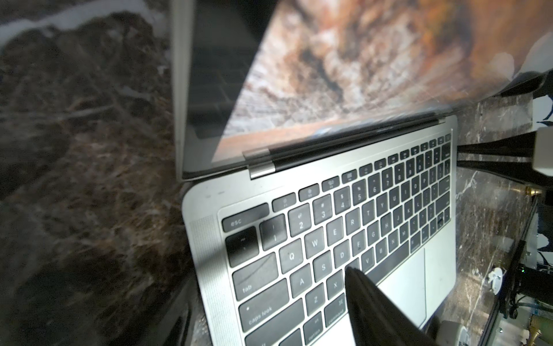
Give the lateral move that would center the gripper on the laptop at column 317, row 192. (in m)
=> 0.030 metres right
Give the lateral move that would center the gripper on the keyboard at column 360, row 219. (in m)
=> 0.068 metres right
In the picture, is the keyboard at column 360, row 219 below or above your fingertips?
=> above
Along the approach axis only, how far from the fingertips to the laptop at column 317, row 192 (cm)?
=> 4.3 centimetres
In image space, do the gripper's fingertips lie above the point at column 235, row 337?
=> yes
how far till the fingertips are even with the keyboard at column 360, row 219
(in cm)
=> 5.4 centimetres
